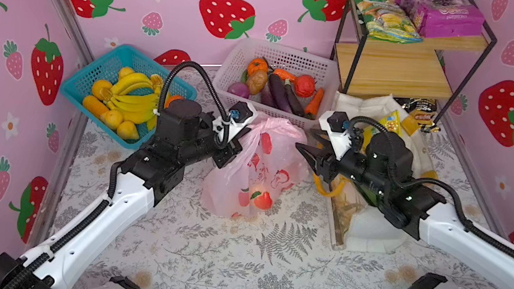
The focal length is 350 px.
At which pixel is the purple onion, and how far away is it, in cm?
(240, 89), 111.6 cm
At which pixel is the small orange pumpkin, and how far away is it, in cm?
(257, 64), 117.7 cm
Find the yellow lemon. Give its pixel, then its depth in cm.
(125, 129), 103.1 cm
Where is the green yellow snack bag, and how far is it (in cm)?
(388, 21), 80.2 cm
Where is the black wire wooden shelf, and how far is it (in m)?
(438, 67), 1.014 m
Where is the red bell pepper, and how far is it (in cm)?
(305, 85), 109.2 cm
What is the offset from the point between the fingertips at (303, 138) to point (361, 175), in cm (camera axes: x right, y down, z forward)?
9.5, 6.1, -10.1
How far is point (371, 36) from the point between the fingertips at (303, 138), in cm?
27.3
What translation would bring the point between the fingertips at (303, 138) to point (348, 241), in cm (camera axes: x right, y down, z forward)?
11.9, 25.1, 6.0
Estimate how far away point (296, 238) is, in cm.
87.1
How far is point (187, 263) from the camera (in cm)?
83.2
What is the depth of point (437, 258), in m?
0.836
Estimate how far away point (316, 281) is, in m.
0.808
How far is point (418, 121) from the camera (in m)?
0.985
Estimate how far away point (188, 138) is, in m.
0.604
